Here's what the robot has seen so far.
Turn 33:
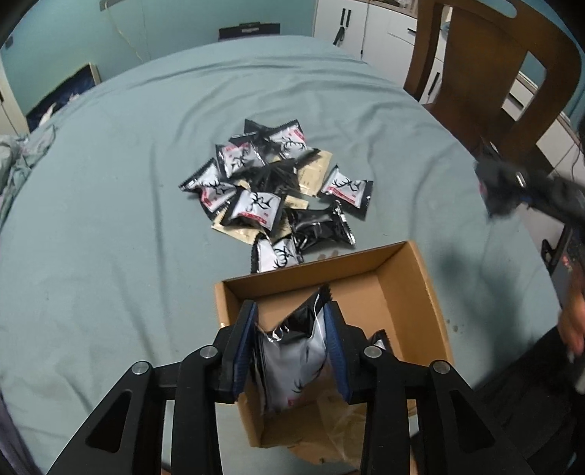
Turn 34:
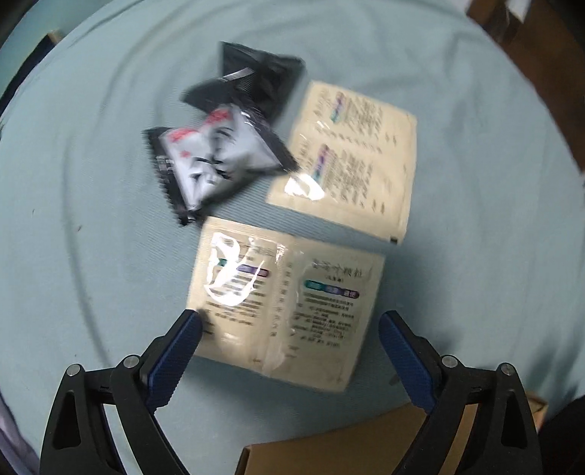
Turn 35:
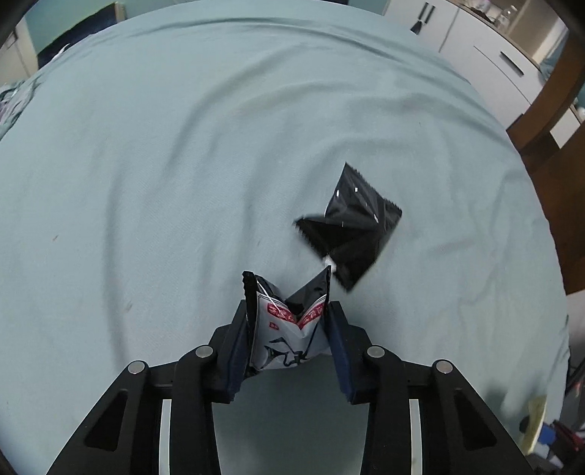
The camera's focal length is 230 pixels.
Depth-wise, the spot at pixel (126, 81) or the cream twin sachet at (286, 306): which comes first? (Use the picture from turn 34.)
the cream twin sachet at (286, 306)
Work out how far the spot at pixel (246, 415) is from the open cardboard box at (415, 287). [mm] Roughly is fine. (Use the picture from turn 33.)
177 millimetres
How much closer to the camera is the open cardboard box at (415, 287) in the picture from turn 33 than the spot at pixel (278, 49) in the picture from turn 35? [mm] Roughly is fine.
35 millimetres
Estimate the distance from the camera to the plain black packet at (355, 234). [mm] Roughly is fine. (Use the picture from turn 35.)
133 millimetres
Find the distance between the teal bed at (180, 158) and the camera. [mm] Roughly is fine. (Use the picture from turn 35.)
154 millimetres
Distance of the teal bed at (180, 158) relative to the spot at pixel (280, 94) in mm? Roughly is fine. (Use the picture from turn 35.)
112 millimetres
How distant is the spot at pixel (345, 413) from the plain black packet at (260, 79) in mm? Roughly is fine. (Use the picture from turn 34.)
196 millimetres
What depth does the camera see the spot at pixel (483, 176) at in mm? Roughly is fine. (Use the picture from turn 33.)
125 millimetres
